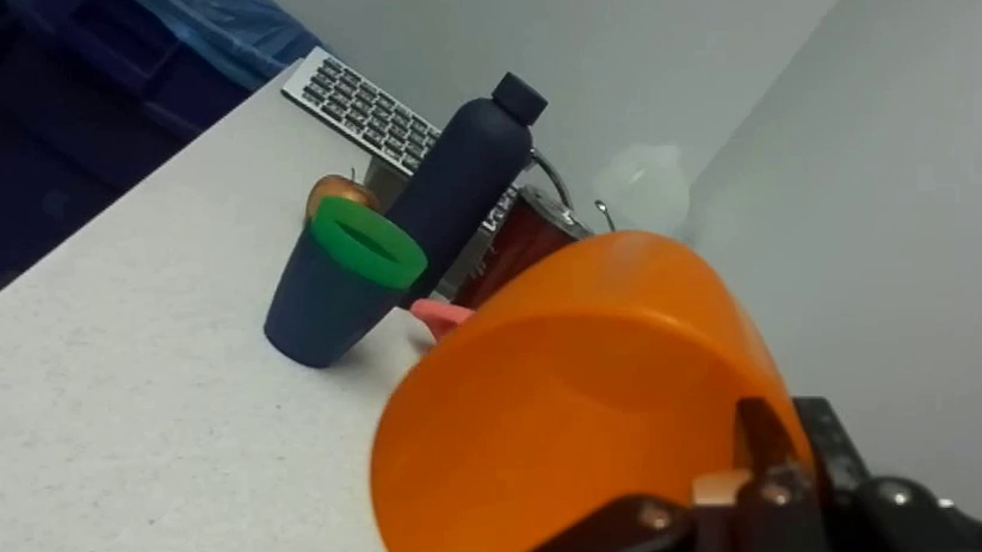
The real width of the cup near (353, 266) is roughly 7 cm.
From the viewpoint of this photo, the cup near (353, 266) is 54 cm away.
